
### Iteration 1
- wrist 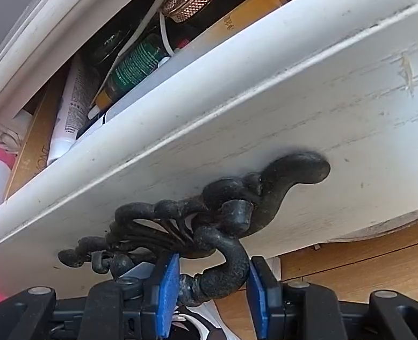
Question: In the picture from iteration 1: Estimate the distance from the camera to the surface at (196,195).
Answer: Roughly 145 mm.


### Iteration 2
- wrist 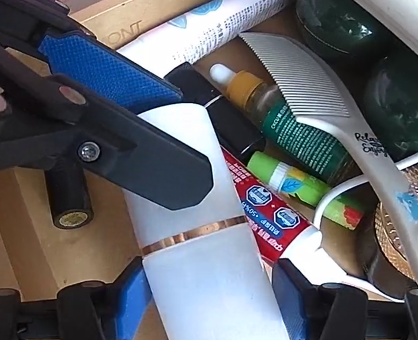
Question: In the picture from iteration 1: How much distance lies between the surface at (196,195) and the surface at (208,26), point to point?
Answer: Estimated: 179 mm.


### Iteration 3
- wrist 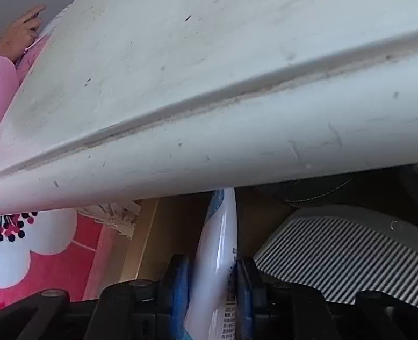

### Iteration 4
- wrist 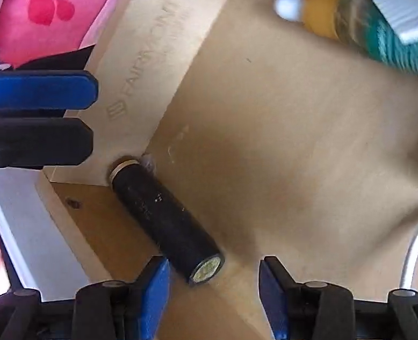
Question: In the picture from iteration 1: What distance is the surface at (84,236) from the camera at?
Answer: I'd say 167 mm.

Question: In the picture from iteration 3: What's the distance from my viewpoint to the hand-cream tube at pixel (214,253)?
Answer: Somewhere near 121 mm.

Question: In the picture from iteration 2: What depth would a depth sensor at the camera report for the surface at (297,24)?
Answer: Depth: 260 mm.

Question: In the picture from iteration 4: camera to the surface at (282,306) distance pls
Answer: The camera is 100 mm from the surface at (282,306).

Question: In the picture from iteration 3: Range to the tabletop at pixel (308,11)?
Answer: About 77 mm from the camera.

